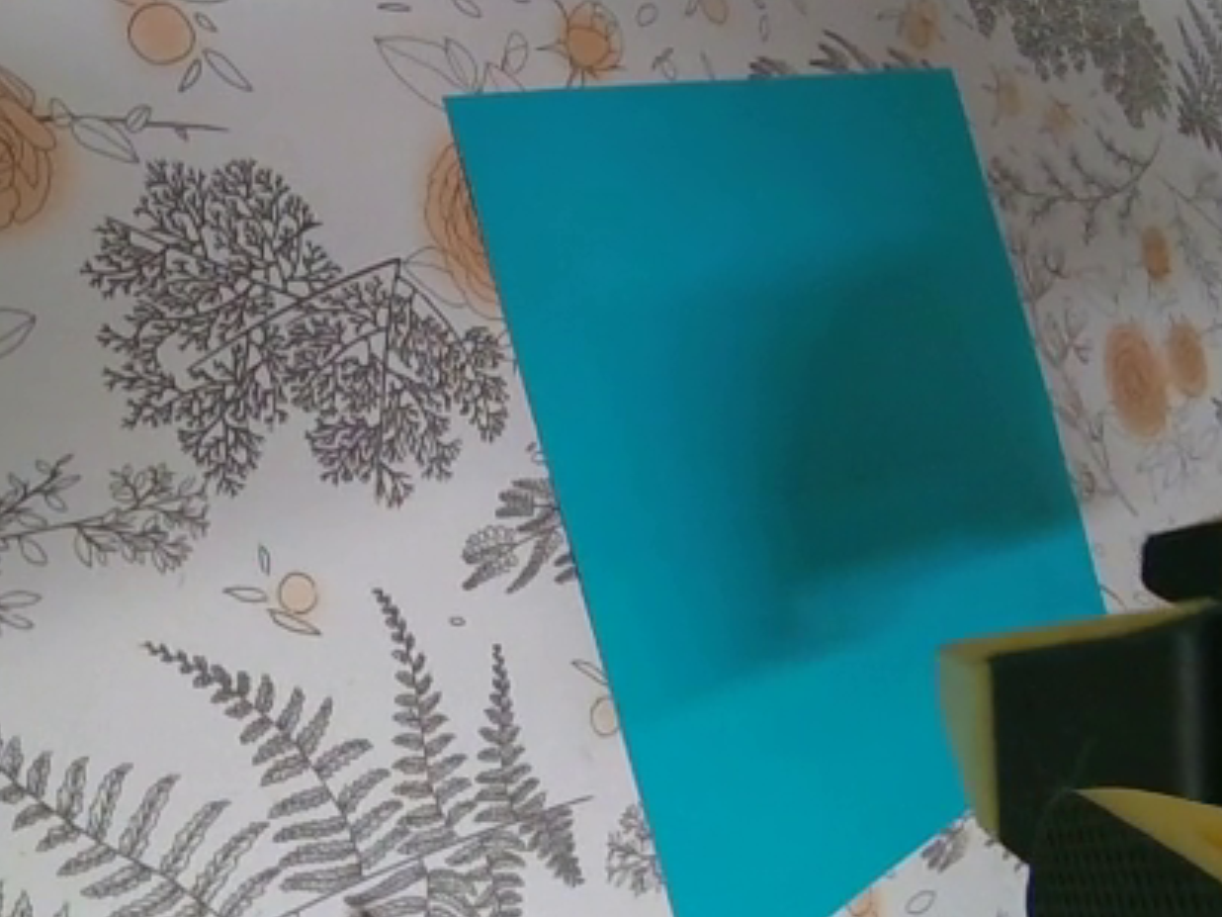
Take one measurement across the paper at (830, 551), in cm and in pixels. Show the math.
True size ≈ 19.4 cm
Edge pixels: (700, 88), (913, 845)
Size in the image = √((913 − 700)² + (845 − 88)²) = 786 px
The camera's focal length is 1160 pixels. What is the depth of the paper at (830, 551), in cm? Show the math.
Depth = focal length × true size / size in the image = 1160 × 19.4 / 786 = 28.6 cm
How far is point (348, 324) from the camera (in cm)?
21.8
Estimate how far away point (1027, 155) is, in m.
0.37
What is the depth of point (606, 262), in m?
0.26
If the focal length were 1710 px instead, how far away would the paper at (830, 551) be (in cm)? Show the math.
Depth = focal length × true size / size in the image = 1710 × 19.4 / 786 = 42.2 cm
